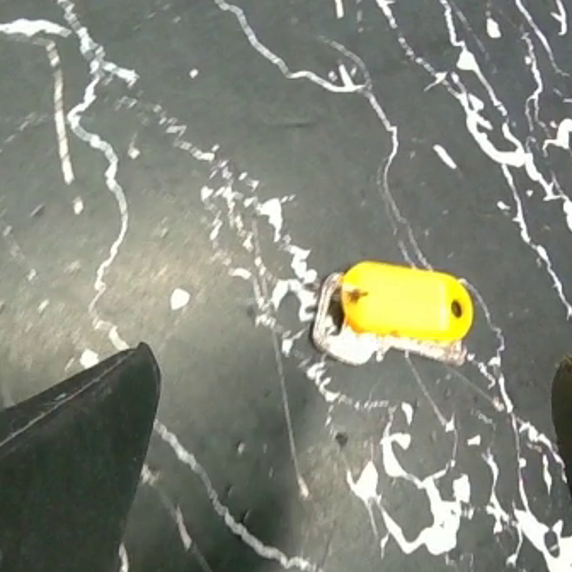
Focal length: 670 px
Please check if the fingers are aligned to the yellow-headed key within 10 mm. Nope
How far forward until the jaws are level with the yellow-headed key, in mm? Leave out the unit. 42
